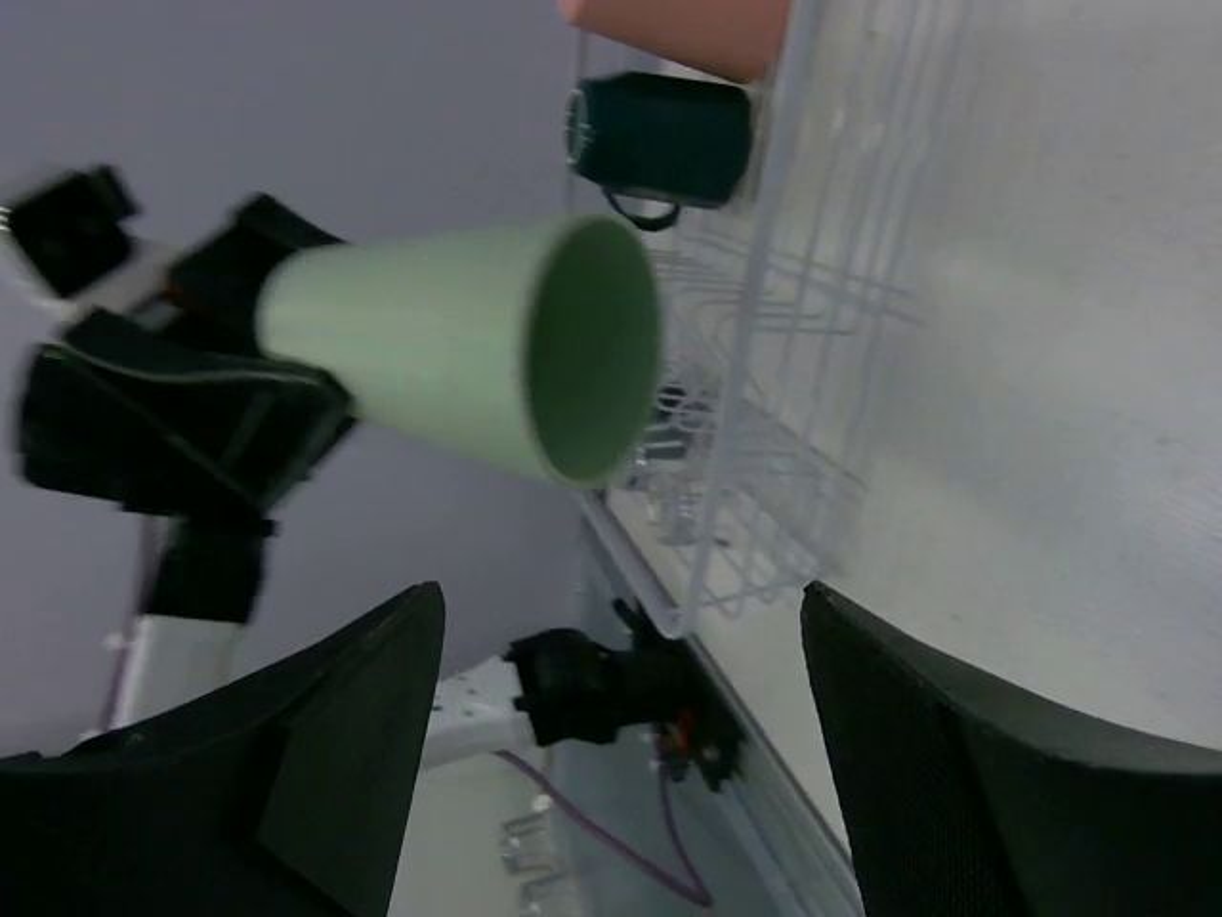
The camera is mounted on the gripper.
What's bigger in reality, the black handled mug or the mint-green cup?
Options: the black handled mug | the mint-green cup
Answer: the black handled mug
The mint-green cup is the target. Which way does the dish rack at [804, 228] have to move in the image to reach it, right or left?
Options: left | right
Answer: left
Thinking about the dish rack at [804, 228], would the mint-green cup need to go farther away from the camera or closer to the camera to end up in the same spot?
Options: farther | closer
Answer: farther
